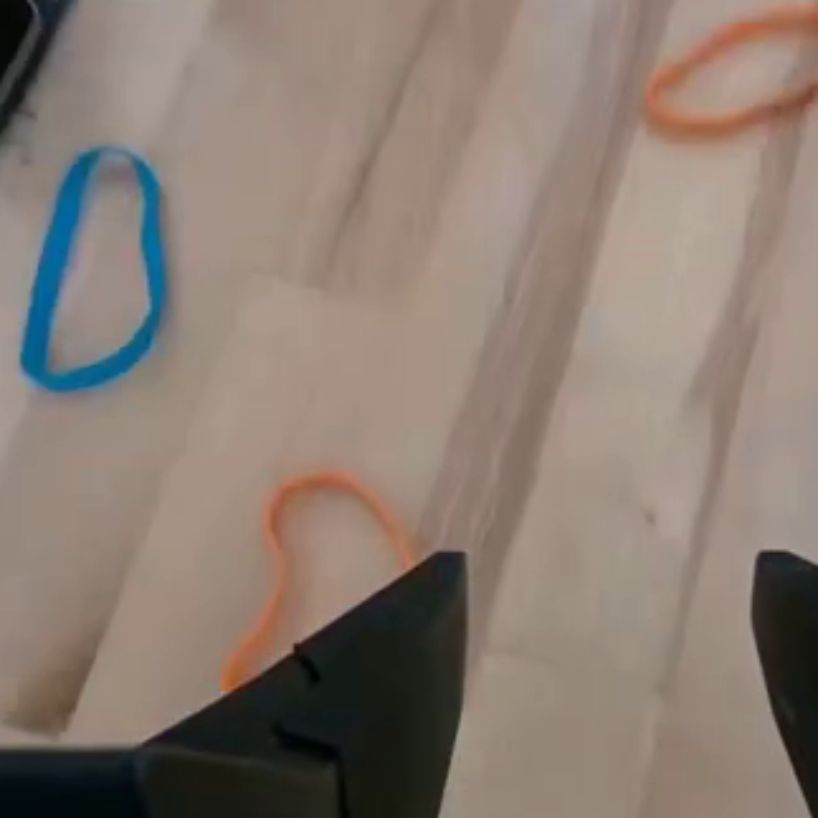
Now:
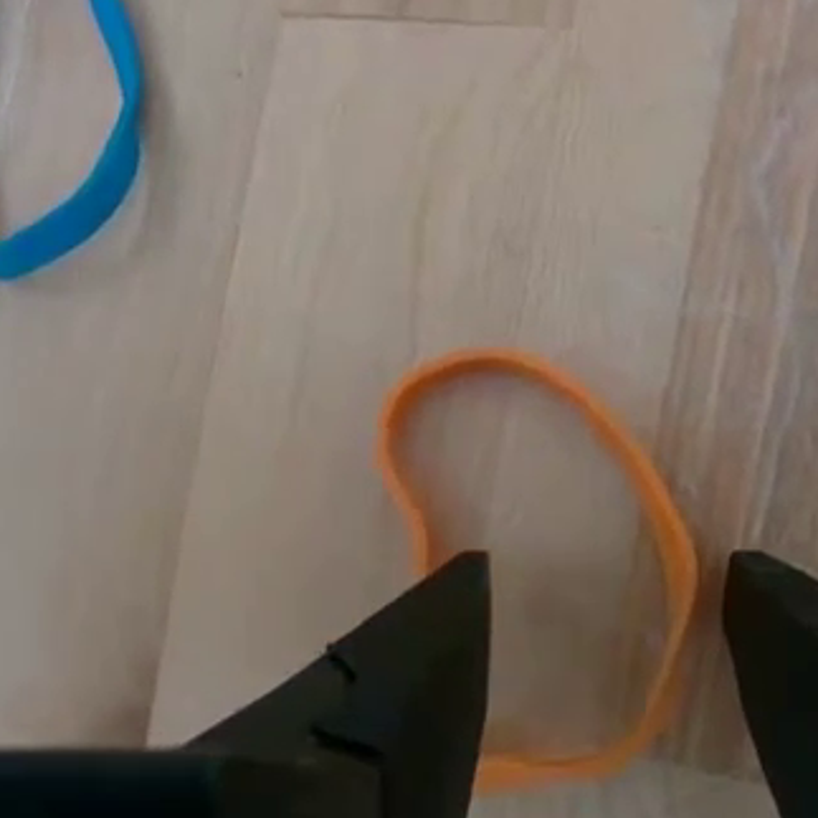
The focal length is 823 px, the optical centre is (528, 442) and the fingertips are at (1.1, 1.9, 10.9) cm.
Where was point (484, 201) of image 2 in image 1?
[349, 390]
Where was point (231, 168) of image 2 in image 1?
[206, 353]
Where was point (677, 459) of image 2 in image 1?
[424, 550]
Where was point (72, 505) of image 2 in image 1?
[68, 529]
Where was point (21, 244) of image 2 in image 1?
[70, 376]
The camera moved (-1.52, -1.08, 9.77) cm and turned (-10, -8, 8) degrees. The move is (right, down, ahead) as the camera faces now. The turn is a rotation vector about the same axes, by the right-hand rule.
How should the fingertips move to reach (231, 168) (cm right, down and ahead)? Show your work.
Match in image 1: (206, 353)
Lens distortion: small
With the camera's turn undone = (206, 353) rotated by (10, 8, -8) degrees = (306, 249)
Disparity in y = 249 - 168 = 81 px
Pixels from centre = 249 - 442 = -193 px
Depth = (focal length * move down - pixels from centre * move ahead) / disparity = (823 * (-1.08) - (-193) * 9.77) / 81 = (-888.84 - (-1885.61)) / 81 = 996.77 / 81 = 12.3 cm
Right of the camera = (x - centre x) * depth / focal length = (231 - 528) * 12.3 / 823 = -4.4 cm
Down from the camera = (y - centre y) * depth / focal length = (168 - 442) * 12.3 / 823 = -4.1 cm
Offset = (right, down, depth) - fingertips = (-4.4, -4.1, 12.3) - (1.1, 1.9, 10.9) = (-5.5, -6.0, 1.4) cm
Between the fingers? no
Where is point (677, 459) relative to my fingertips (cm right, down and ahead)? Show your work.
Match in image 1: (424, 550)
Lens distortion: small
With the camera's turn undone = (424, 550) rotated by (10, 8, -8) degrees = (546, 411)
Disparity in x = 546 - 677 = -131 px
Pixels from centre = 546 - 528 = 18 px
Depth = (focal length * move right - pixels from centre * move ahead) / disparity = (823 * (-1.52) - 18 * 9.77) / (-131) = (-1250.96 - 175.86) / (-131) = -1426.82 / (-131) = 10.9 cm
Right of the camera = (x - centre x) * depth / focal length = (677 - 528) * 10.9 / 823 = 2.0 cm
Down from the camera = (y - centre y) * depth / focal length = (459 - 442) * 10.9 / 823 = 0.2 cm
Offset = (right, down, depth) - fingertips = (2.0, 0.2, 10.9) - (1.1, 1.9, 10.9) = (0.9, -1.7, 0.0) cm
Between the fingers? maybe
